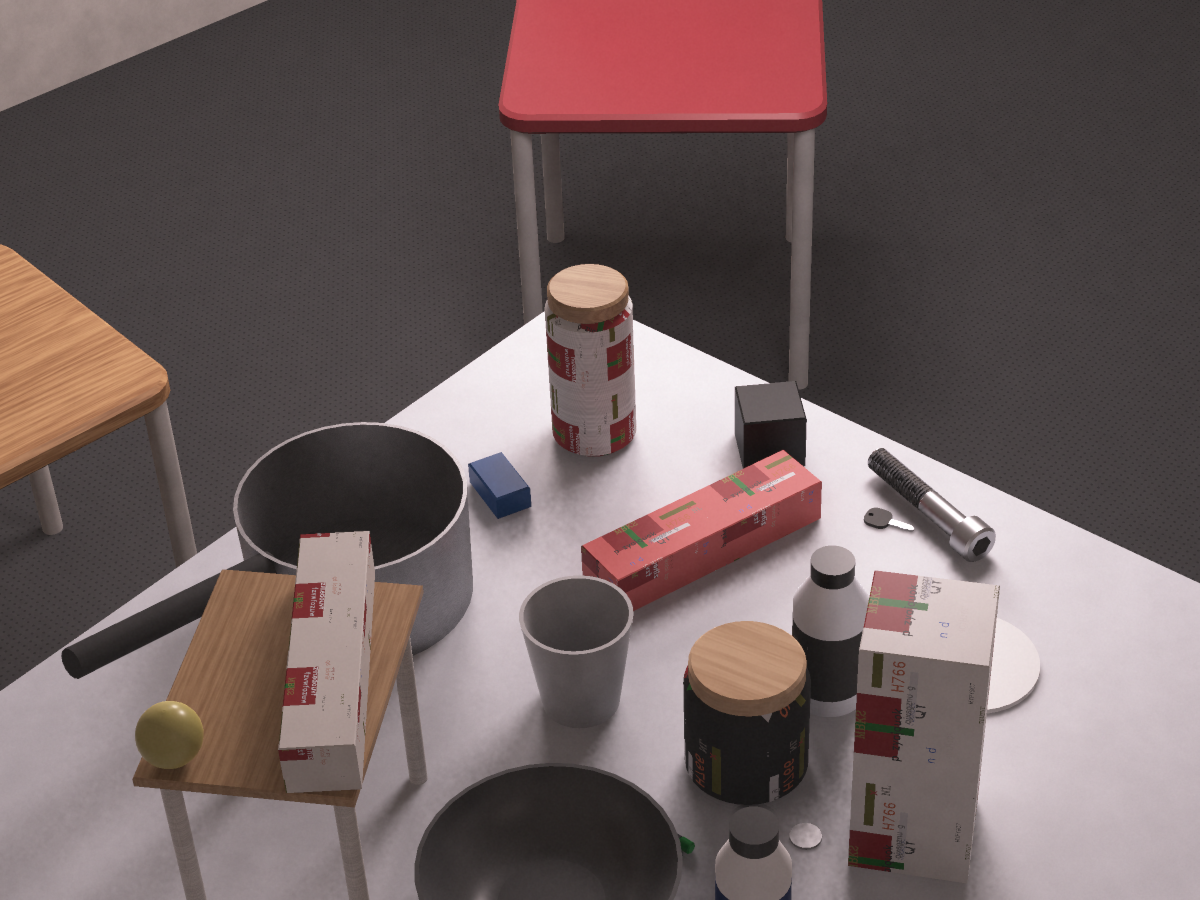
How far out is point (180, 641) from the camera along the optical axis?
1636mm

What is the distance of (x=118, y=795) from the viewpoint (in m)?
1.52

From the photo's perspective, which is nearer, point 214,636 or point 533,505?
point 214,636

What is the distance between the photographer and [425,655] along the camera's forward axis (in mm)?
1615

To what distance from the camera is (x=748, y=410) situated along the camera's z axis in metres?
1.74

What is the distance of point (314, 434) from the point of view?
5.481 ft

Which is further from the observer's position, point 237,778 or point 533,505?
point 533,505

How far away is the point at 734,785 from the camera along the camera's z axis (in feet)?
4.83

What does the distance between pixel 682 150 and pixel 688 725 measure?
2364 mm

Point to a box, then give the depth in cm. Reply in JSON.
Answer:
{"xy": [706, 529], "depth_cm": 165.3}

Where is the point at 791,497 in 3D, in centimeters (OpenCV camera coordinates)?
(14.5, 3.6, 168.0)

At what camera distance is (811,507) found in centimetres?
170.1

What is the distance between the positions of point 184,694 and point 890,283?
220.7 cm

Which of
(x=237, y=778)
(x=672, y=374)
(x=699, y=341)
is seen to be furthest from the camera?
(x=699, y=341)

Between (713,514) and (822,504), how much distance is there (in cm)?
10.9

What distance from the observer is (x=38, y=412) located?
2.48 meters

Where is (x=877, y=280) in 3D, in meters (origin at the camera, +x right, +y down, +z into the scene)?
(0.428, -0.261, 3.420)

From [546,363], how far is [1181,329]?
1.68 metres
